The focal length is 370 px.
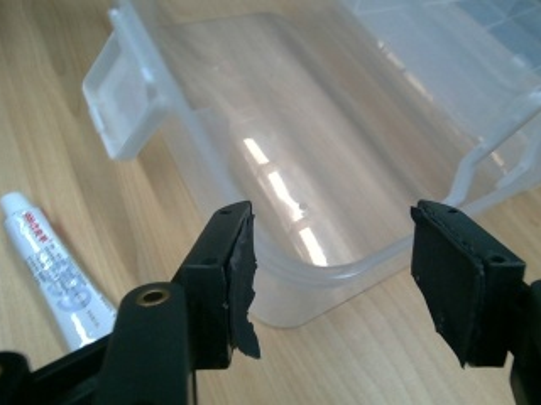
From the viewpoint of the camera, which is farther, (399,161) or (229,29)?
(229,29)

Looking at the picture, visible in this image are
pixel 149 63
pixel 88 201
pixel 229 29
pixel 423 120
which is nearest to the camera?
pixel 149 63

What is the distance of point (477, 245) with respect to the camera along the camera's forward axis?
0.072 metres

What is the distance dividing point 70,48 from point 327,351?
0.331 metres

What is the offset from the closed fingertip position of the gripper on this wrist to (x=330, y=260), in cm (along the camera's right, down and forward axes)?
(2.3, 3.4, 14.0)

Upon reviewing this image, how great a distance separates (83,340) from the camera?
7.91 inches

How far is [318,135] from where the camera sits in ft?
1.018

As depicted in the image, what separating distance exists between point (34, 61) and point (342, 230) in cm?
29.1

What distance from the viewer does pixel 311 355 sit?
219 mm

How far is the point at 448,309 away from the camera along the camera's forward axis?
79mm

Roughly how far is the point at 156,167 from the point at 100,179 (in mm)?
38

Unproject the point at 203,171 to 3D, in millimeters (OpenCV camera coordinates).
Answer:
(-49, -23, 280)

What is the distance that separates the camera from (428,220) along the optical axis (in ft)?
0.286

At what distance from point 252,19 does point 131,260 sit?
0.930 feet

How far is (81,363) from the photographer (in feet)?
0.208

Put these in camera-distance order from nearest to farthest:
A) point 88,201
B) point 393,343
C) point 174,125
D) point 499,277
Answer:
point 499,277, point 393,343, point 88,201, point 174,125

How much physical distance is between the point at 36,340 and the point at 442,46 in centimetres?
45.1

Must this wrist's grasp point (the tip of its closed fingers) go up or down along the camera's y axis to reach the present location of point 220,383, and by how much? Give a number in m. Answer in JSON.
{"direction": "down", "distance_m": 0.095}

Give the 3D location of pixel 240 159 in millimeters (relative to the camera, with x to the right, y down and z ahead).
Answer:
(-22, -34, 290)

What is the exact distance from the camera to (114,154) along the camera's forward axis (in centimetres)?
21.2

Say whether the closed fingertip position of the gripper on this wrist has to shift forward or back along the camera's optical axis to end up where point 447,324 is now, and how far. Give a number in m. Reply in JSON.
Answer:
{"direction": "back", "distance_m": 0.032}

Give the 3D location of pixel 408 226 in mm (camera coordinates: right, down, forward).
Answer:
(106, 19, 273)

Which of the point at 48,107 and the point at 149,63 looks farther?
the point at 48,107

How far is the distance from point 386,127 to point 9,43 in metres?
0.334

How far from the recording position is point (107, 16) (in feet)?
1.204

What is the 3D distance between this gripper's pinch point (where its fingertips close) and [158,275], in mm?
157

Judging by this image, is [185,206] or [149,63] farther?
[185,206]
